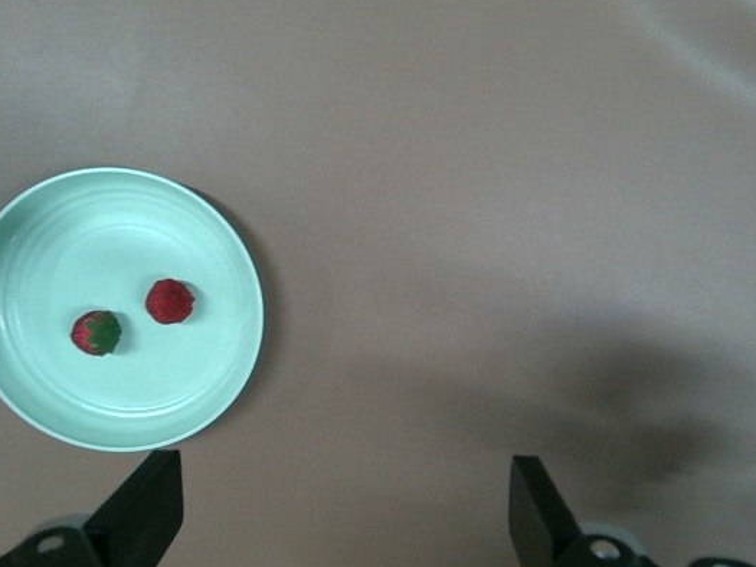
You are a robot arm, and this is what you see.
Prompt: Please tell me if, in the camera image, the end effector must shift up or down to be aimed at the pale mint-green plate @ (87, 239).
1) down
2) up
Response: 2) up

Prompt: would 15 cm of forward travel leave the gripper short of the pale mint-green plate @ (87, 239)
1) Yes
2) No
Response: 1) Yes

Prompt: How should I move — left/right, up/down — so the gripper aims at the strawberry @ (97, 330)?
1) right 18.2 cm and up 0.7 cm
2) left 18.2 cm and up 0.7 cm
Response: 2) left 18.2 cm and up 0.7 cm

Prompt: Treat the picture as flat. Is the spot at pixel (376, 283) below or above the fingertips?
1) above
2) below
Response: 1) above

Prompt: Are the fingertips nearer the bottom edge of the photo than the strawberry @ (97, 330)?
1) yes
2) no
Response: 1) yes

